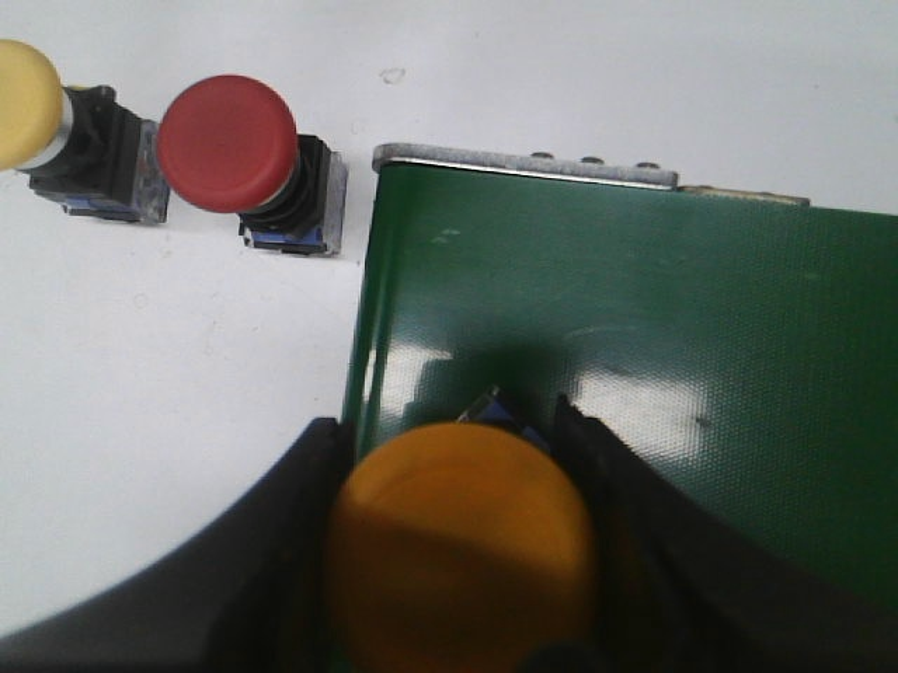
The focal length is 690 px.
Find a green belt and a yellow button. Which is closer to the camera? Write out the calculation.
Green belt: pixel (633, 307), depth: about 17.5 cm
Yellow button: pixel (458, 540), depth: about 9.5 cm
Comparison: 9.5 < 17.5
Closer: yellow button
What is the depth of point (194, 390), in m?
0.254
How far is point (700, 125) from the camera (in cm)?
25.0
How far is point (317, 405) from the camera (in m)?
0.249
